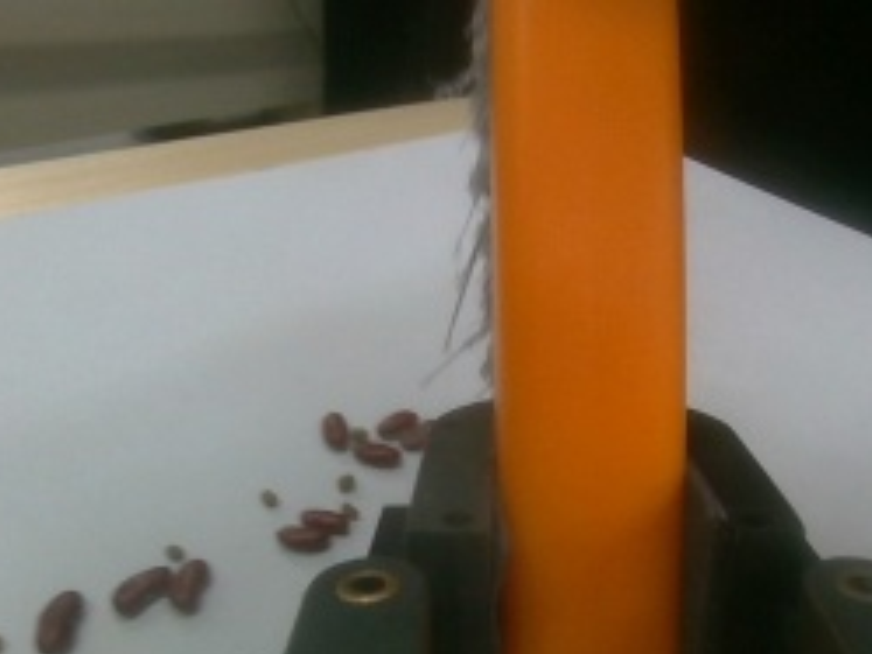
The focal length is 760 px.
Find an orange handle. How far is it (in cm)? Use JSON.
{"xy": [586, 64], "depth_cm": 7.8}
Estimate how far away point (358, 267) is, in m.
0.35
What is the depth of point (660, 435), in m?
0.08
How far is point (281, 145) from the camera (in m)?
0.49
